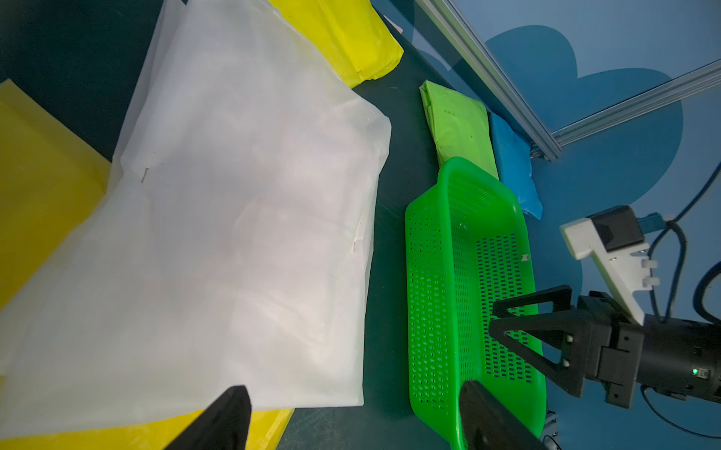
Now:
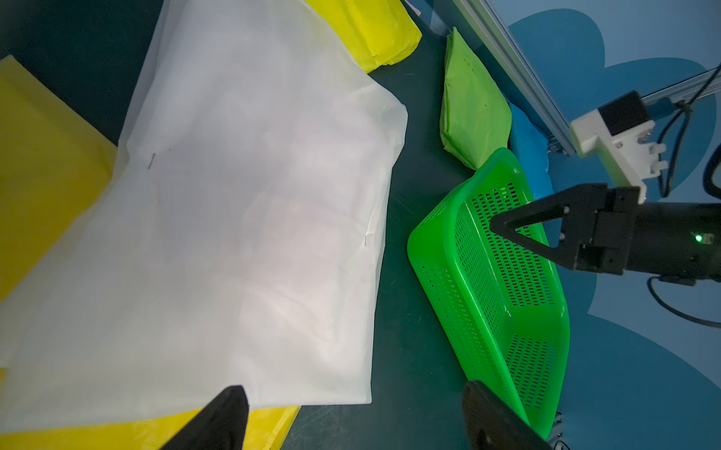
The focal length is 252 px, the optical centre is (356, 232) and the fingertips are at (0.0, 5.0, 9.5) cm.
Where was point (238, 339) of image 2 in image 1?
[231, 344]
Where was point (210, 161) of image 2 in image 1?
[201, 174]
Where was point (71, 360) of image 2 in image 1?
[68, 366]
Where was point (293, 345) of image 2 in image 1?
[284, 348]
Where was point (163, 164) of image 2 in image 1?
[156, 177]
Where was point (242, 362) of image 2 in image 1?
[235, 366]
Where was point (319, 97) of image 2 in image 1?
[305, 112]
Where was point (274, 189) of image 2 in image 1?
[264, 199]
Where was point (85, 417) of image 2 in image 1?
[82, 422]
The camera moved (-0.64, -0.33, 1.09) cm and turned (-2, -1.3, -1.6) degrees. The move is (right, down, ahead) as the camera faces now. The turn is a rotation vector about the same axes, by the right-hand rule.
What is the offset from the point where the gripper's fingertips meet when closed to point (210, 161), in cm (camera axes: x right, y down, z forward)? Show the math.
Match in image 1: (201, 174)
Lens distortion: small
Without the rotation = (201, 174) rotated by (2, 1.3, 1.6) degrees = (209, 161)
Disparity in x = 209 − 210 = -1 px, too small to triangulate
Depth ≈ 18.5 cm
Right of the camera ≈ -10.7 cm
Down from the camera ≈ -4.9 cm
Offset = (right, down, depth) − fingertips = (-10.7, -4.9, 18.5) − (0.0, 5.0, 9.5) = (-10.7, -9.9, 9.0) cm
Would closing now pinch that exact spot? no
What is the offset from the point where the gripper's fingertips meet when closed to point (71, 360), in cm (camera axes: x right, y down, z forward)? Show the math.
Match in image 1: (68, 366)
Lens distortion: small
Without the rotation = (68, 366) rotated by (2, 1.3, 1.6) degrees = (82, 344)
Disparity in y = 344 − 360 = -16 px
Pixels from centre = 344 − 232 = 112 px
Depth = (focal length × move down − pixels from centre × move ahead) ÷ disparity = (252 × (-0.33) − 112 × 1.09) ÷ (-16) = (-83.16 − 122.08) ÷ (-16) = -205.24 ÷ (-16) = 12.8 cm
Right of the camera ≈ -14.6 cm
Down from the camera ≈ 6.1 cm
Offset = (right, down, depth) − fingertips = (-14.6, 6.1, 12.8) − (0.0, 5.0, 9.5) = (-14.6, 1.1, 3.3) cm
Would closing now pinch that exact spot? no
